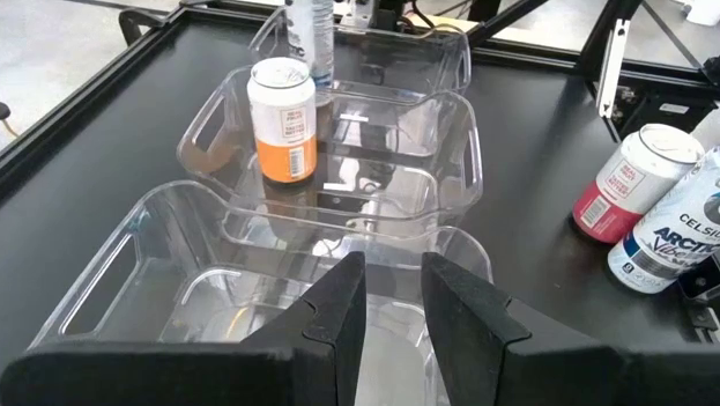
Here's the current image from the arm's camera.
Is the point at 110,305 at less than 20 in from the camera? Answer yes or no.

Yes.

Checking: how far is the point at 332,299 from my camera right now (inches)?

About 3.0 in.

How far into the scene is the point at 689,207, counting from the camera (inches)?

About 11.9 in.

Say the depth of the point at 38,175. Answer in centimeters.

About 42.3 cm.

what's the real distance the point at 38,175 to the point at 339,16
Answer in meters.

About 0.548 m.

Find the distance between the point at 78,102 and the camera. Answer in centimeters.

About 49.5 cm.

